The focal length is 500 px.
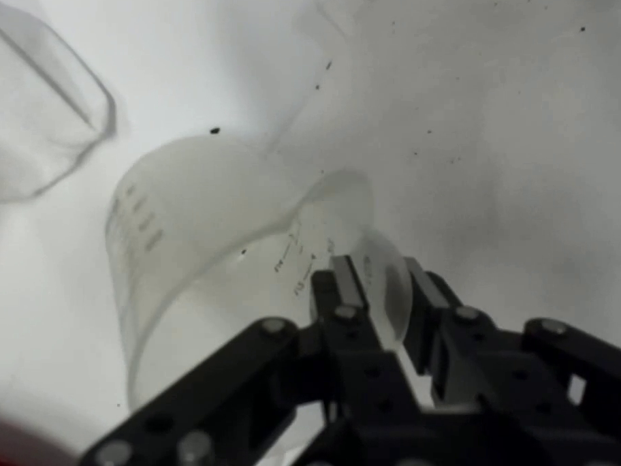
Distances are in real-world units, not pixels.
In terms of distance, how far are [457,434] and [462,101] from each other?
5.37 inches

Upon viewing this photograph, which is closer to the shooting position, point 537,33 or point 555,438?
point 555,438

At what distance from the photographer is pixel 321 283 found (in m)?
0.152

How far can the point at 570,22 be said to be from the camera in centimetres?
17.7

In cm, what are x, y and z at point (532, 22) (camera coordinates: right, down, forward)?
(7.6, -7.3, 17.8)

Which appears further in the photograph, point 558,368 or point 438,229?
point 438,229

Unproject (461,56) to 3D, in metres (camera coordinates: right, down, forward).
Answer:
(0.054, -0.064, 0.185)

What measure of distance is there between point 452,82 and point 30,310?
196mm

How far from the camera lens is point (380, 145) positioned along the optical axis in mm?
200

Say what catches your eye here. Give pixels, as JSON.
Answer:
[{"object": "clear measuring jug", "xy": [199, 249]}]

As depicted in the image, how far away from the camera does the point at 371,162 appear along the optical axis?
20.3 cm

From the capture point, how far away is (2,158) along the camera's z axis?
0.186 m

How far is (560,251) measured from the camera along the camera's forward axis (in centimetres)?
21.3

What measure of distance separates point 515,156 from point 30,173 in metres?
0.190

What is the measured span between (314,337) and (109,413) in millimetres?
150

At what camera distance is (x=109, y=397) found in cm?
22.5

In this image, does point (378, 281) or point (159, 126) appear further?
point (159, 126)

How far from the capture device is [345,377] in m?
0.098
